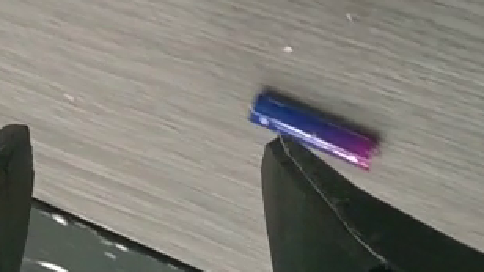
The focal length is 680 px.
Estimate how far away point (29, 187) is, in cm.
14.5
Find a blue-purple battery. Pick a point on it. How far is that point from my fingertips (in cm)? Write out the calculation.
Where the fingertips would meet: pixel (145, 145), depth: about 14.9 cm
Blue-purple battery: pixel (278, 113), depth: about 22.9 cm
Forward = object depth - fingertip depth = 22.9 - 14.9 = 8.0 cm
Right of the fingertips: about 4.3 cm
Down from the fingertips: about -0.1 cm
Total distance = sqrt(forward^2 + right^2 + down^2) = sqrt(8.0^2 + 4.3^2 + (-0.1)^2) = 9.1 cm
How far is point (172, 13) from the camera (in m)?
0.238
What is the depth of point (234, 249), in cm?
26.8
